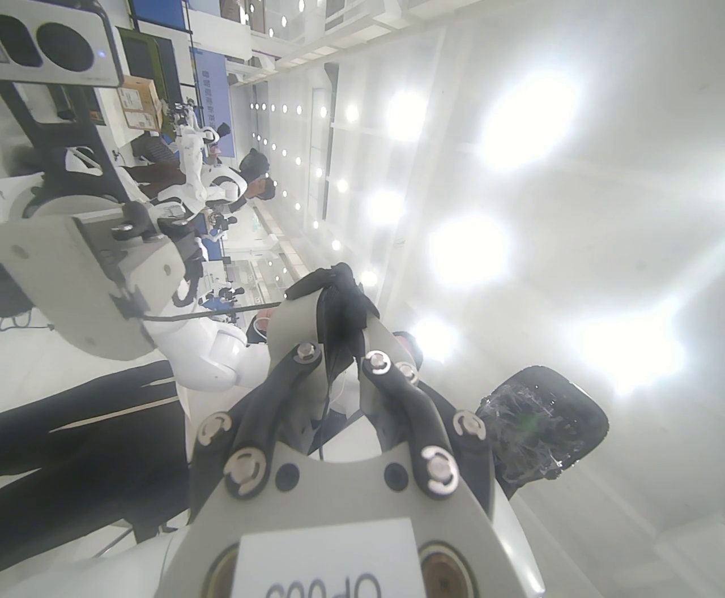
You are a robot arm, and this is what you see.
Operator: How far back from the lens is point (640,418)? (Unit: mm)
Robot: It's 2818 millimetres away.
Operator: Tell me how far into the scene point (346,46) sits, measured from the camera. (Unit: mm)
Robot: Somewhere near 4815 millimetres.
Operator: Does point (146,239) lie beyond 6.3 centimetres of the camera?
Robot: yep
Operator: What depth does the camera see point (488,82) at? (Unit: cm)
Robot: Maybe 334.6 centimetres.
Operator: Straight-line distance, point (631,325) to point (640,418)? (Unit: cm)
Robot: Straight line: 104.5 centimetres.
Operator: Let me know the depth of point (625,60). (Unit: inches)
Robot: That's 97.1 inches.
